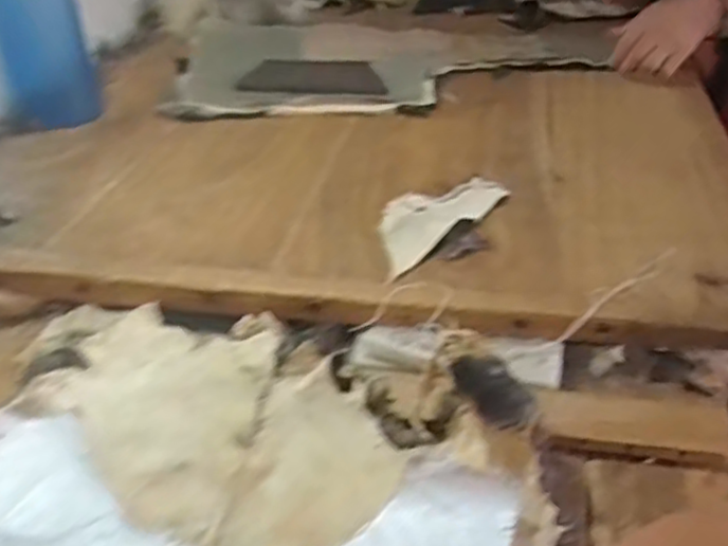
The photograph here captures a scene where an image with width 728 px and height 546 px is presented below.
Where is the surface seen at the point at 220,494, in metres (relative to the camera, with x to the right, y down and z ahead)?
(-0.084, 0.132, 0.467)

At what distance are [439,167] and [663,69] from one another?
0.373 m

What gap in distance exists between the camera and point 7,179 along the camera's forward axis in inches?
29.42

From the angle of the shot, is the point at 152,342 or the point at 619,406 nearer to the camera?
the point at 619,406

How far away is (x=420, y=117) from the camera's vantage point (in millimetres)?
849

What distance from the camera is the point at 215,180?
2.432 ft

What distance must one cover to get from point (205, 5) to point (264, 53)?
147 millimetres

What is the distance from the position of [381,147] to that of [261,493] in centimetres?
42.9

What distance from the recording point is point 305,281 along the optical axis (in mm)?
608

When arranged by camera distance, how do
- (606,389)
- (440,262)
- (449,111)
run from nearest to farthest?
(606,389) < (440,262) < (449,111)

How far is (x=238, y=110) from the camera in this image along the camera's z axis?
2.883 feet

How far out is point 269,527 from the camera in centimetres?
45.1

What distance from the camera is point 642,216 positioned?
65.8 cm

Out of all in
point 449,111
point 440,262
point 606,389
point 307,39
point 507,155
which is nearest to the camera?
point 606,389

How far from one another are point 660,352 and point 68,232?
492 mm

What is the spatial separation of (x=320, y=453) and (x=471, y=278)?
19.3 cm

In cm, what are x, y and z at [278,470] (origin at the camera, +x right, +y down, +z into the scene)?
(-5.1, 12.2, 48.0)

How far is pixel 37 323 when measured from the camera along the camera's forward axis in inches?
24.47

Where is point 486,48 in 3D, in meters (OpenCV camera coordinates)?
(0.170, -0.309, 1.040)

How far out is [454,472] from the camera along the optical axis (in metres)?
0.440

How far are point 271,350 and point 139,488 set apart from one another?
127 millimetres

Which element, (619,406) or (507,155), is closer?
(619,406)

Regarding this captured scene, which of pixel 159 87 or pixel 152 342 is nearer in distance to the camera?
pixel 152 342
